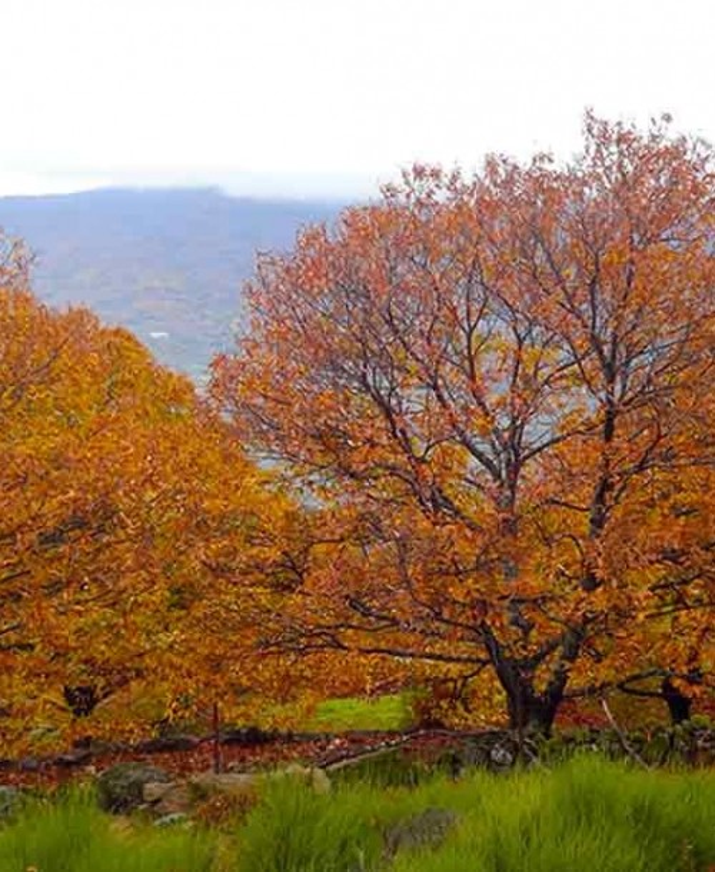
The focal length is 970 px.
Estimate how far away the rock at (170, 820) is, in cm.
921.9
